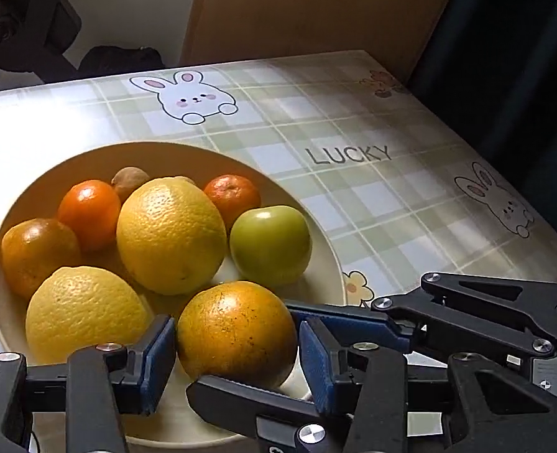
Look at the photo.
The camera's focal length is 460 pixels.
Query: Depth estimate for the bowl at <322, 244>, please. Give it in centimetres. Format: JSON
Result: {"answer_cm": 27.5}
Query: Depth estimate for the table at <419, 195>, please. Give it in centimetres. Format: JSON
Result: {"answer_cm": 38.4}
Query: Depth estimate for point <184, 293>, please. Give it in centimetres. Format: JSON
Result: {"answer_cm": 22.6}
